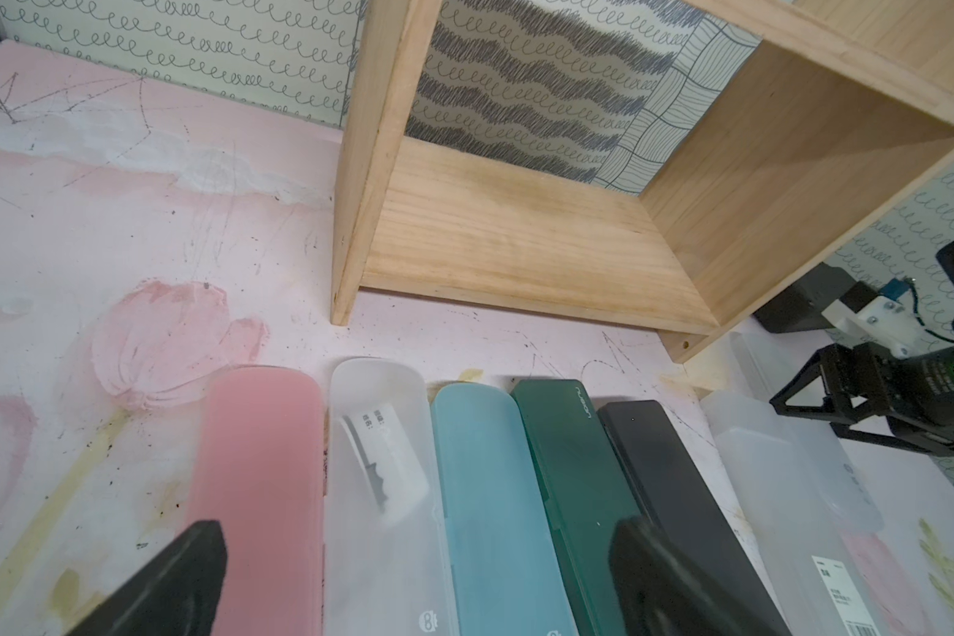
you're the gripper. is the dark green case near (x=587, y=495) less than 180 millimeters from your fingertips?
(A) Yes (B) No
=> B
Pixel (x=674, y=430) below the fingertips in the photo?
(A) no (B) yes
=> A
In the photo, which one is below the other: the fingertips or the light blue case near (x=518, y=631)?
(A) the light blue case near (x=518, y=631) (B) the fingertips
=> A
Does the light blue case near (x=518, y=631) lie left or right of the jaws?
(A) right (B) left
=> A
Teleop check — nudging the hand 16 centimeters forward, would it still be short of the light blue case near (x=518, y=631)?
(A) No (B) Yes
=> A
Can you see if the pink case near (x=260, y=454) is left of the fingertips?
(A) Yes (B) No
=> A
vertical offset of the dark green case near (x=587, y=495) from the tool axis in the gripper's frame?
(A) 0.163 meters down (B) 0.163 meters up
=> A
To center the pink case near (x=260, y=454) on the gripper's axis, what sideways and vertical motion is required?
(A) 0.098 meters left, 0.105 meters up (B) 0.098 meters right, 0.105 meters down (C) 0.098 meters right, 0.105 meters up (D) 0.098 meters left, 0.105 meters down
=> D
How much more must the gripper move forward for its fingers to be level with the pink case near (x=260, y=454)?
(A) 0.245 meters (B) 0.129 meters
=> B
